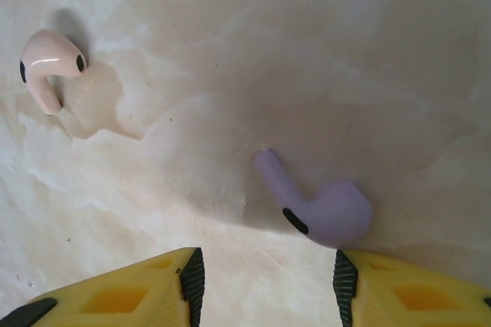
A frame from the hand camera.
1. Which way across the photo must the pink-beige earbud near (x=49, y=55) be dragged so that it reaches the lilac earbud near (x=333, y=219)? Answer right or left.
right
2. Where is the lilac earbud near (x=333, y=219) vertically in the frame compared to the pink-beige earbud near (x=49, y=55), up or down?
down
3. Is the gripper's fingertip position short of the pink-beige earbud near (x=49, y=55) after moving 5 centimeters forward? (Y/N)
N
